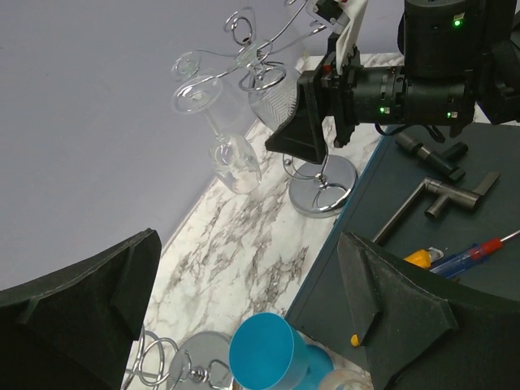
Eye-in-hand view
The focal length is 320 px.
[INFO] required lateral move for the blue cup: right
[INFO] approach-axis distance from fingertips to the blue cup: 27 millimeters
